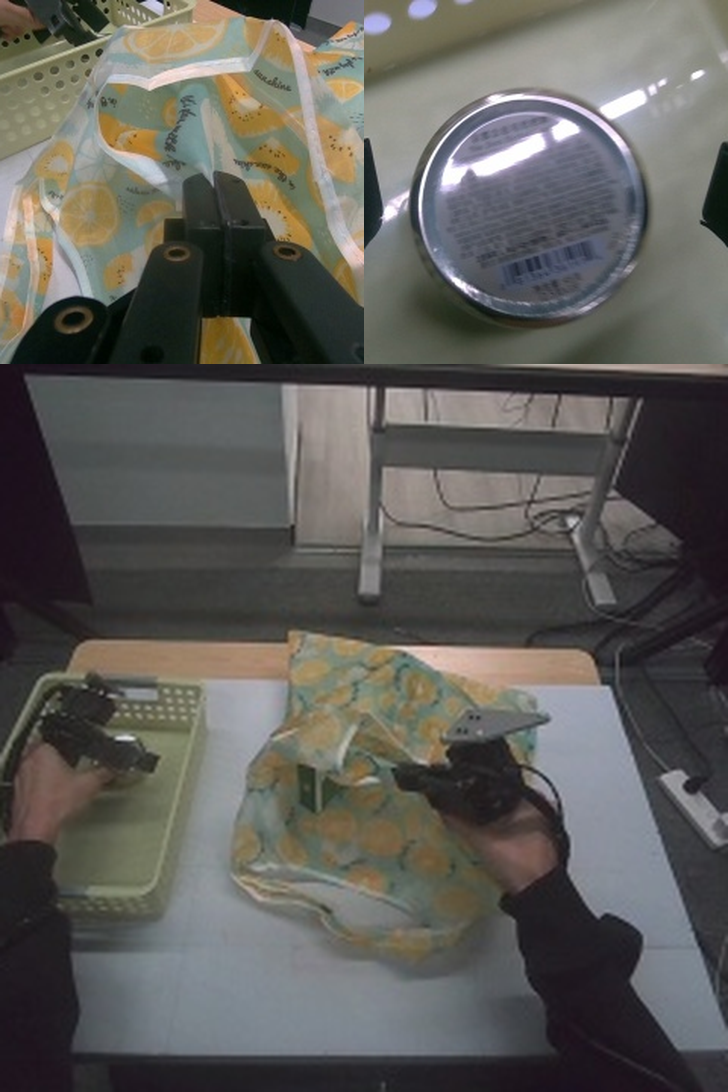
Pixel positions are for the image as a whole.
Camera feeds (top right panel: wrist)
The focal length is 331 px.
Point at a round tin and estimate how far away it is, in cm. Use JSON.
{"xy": [528, 206], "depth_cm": 9.0}
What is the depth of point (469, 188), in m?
0.090
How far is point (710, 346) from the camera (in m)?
0.110
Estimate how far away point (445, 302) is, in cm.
10.7
